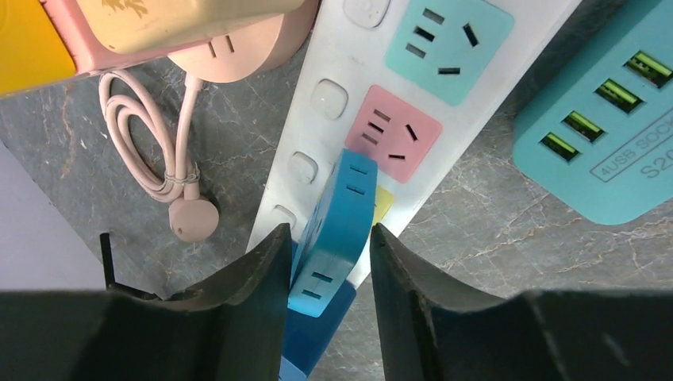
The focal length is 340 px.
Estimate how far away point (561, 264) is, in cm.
17.2
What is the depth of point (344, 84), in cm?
14.3
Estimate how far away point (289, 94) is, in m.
0.196
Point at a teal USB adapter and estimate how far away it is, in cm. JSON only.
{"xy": [594, 125], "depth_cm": 11.1}
